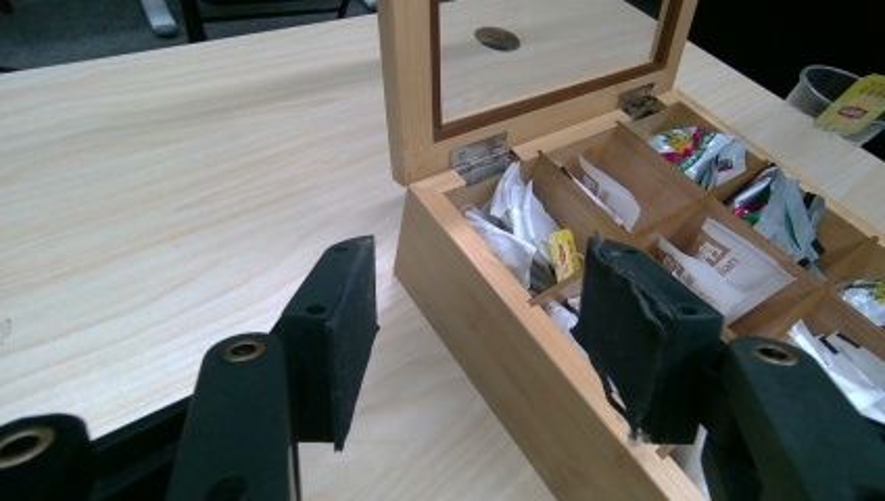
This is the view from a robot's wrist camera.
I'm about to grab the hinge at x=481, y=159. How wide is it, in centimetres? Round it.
2 cm
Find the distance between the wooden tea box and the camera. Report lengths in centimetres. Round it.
25 cm
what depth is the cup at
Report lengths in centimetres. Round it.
34 cm
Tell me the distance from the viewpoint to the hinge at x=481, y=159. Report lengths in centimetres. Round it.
24 cm
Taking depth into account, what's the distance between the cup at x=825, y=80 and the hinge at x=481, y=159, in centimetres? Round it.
30 cm
